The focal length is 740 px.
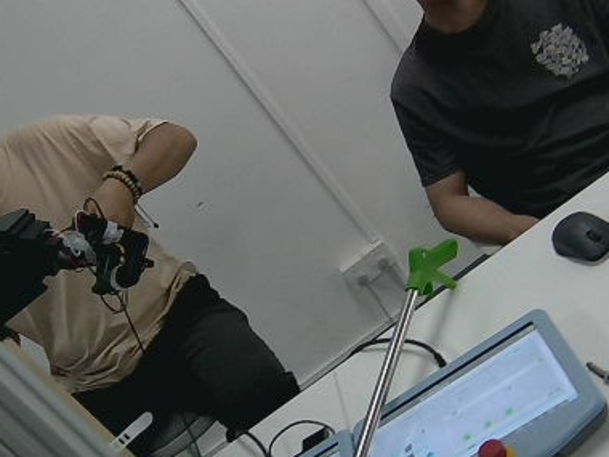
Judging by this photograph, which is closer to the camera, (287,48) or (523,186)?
(523,186)

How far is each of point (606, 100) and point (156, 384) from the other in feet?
3.412

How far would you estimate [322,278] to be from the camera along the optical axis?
249.1 centimetres

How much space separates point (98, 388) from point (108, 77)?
3.449ft

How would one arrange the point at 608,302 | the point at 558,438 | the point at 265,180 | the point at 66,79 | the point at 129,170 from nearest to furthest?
1. the point at 558,438
2. the point at 608,302
3. the point at 129,170
4. the point at 66,79
5. the point at 265,180

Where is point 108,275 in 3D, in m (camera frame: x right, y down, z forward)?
(-0.313, 0.074, 1.162)

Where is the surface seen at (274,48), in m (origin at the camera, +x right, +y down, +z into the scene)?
(-0.091, -0.538, 2.253)

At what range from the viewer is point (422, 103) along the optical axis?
5.081 ft

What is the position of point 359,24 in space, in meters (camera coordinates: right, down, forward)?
(0.163, -0.608, 2.268)

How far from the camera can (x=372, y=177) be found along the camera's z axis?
95.01 inches

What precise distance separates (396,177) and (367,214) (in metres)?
0.150

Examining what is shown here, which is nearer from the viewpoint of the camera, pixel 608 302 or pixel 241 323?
pixel 608 302

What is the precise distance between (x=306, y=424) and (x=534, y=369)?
40.5 centimetres

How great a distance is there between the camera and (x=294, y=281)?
248.3 centimetres

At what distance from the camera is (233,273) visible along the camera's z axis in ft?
8.037

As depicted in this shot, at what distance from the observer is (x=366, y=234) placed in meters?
2.458

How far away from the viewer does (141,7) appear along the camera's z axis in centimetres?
216.5

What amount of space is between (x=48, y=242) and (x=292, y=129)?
1.332 meters

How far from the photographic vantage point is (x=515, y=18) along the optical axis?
1.479 meters

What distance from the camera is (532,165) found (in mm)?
1505

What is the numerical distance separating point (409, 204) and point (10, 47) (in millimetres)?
1327

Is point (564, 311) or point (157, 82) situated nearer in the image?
point (564, 311)

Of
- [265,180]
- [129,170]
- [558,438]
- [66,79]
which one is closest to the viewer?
[558,438]
